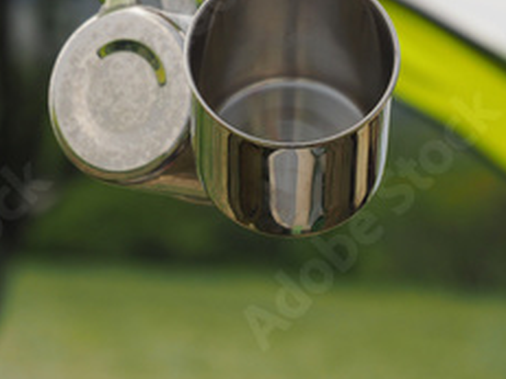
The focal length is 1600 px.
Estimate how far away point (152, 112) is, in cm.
60.1
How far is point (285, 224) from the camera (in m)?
0.551
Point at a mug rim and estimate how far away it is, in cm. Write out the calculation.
Pixel: (312, 143)
Opposite edges: (185, 64), (399, 55)
Apparent span = √((399 − 185)² + (64 − 55)²) = 214 px
Physical span ≈ 7.3 cm
Distance from the camera = focal length × physical span ÷ apparent span = 1600 × 7.3 ÷ 214 = 54.6 cm
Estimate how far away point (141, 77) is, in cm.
60.2
